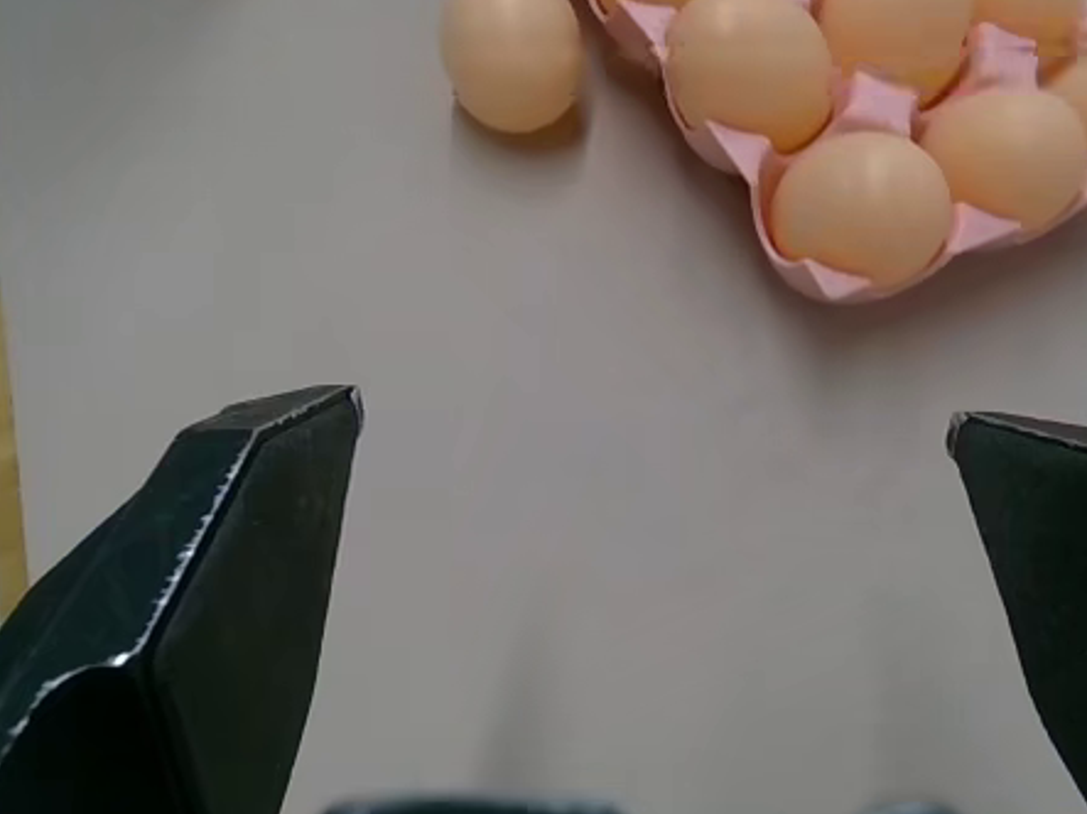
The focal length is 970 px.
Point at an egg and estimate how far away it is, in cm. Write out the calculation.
Position in the image: (511, 25)
Edge pixels: (440, 47), (582, 47)
Size in the image = 582 - 440 = 142 px
Physical size: about 3.7 cm
Depth = focal length * physical size / size in the image = 970 * 3.7 / 142 = 25.3 cm
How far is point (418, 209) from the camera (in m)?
0.24
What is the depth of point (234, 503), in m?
0.07
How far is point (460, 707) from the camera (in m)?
0.17
